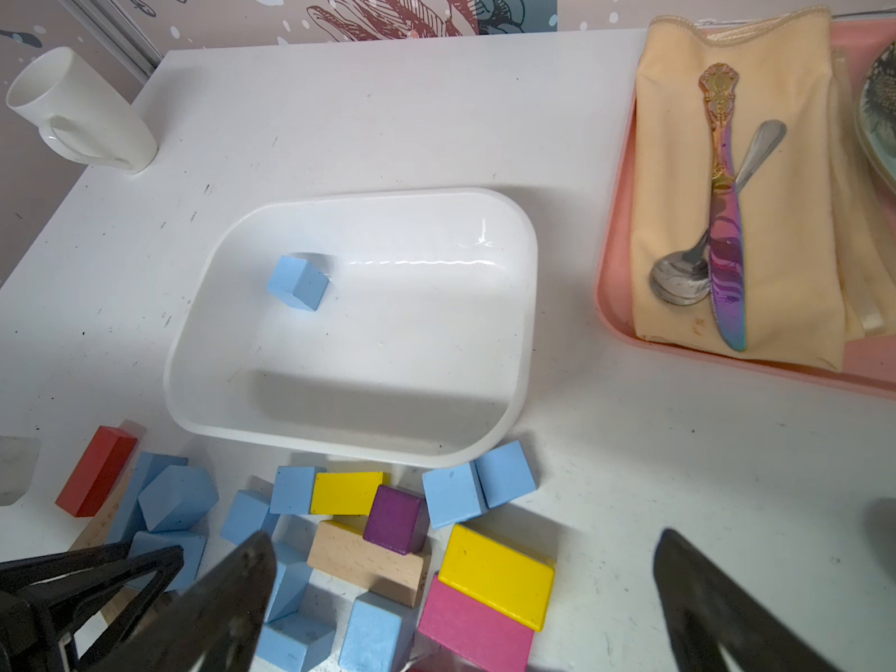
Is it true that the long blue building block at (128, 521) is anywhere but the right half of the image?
yes

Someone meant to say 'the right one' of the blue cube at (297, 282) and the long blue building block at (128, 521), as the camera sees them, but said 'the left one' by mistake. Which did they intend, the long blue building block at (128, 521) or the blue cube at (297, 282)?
the blue cube

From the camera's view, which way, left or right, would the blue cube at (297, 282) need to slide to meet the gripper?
right

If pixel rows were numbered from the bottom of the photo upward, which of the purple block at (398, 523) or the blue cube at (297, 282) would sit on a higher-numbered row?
the blue cube

